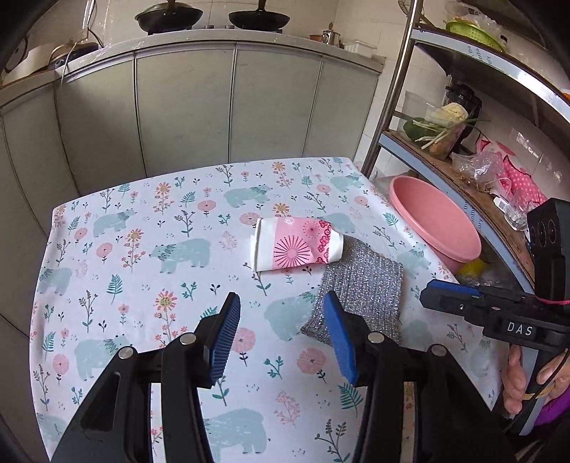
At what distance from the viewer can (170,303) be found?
166 mm

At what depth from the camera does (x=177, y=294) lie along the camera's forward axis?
0.173 metres

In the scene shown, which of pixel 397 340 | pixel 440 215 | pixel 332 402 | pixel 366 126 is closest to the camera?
pixel 332 402

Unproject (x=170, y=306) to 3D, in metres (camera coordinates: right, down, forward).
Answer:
(-0.097, 0.055, 0.164)

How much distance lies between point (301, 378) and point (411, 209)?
17.79 inches

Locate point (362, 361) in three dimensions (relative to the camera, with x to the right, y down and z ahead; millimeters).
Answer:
(29, 44, 68)

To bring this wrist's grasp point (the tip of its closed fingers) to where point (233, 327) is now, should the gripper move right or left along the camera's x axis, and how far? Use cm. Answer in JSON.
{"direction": "left", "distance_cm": 2.5}

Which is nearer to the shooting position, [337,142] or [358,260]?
[358,260]

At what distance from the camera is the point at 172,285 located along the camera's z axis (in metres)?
0.178

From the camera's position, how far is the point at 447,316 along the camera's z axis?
0.192m

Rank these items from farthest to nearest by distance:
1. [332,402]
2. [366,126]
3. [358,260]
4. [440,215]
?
[366,126], [440,215], [358,260], [332,402]

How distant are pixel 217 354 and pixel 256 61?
971mm

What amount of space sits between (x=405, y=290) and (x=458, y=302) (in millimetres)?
90

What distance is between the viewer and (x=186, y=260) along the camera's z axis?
7.81 inches

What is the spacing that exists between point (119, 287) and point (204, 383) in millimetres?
160

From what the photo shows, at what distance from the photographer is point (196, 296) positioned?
176 millimetres

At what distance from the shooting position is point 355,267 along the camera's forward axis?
21.1cm

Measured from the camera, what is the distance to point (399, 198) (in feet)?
1.392

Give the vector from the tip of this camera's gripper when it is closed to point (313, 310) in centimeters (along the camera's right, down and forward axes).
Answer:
(2.6, 2.4, 5.1)

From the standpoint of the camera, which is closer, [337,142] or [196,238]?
[196,238]

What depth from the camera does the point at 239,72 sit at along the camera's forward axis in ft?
2.205

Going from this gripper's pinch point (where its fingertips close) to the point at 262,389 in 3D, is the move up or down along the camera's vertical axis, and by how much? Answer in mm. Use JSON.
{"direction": "down", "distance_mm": 72}

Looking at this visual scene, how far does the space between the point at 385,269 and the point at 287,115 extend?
3.084ft

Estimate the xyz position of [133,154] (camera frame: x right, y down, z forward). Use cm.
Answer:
(-64.2, -37.6, 72.4)

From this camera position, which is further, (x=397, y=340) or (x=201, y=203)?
(x=201, y=203)

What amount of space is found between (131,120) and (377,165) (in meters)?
1.232

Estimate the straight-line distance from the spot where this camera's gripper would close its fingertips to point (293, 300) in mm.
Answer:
64
